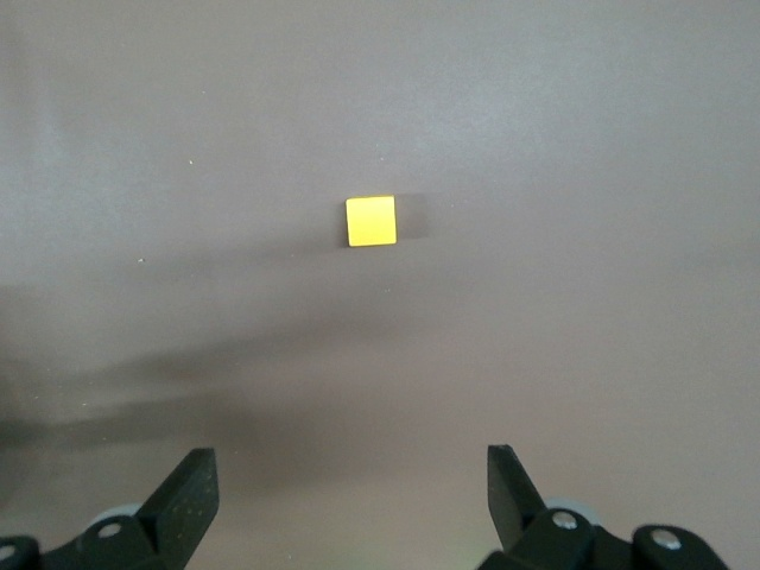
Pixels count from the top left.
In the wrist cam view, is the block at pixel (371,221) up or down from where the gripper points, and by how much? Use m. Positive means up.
0.09

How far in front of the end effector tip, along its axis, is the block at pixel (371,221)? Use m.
0.35

